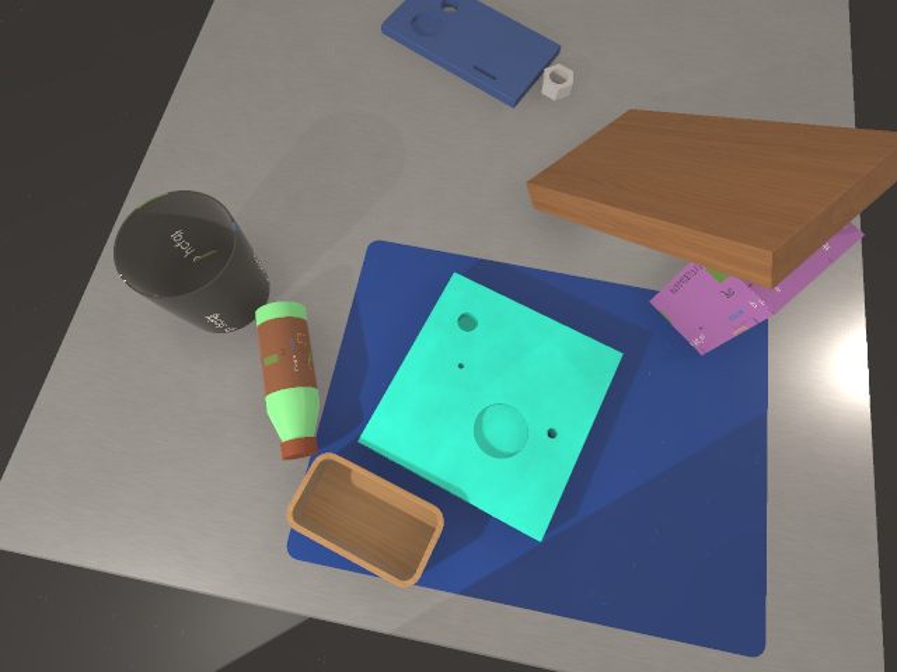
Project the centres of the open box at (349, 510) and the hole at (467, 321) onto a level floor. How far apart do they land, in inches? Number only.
8
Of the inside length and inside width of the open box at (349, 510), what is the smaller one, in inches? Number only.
2
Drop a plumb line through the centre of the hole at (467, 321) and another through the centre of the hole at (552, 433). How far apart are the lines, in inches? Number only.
5
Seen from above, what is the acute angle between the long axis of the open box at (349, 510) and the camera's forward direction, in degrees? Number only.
66
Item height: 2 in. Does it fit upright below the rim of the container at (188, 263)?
Yep
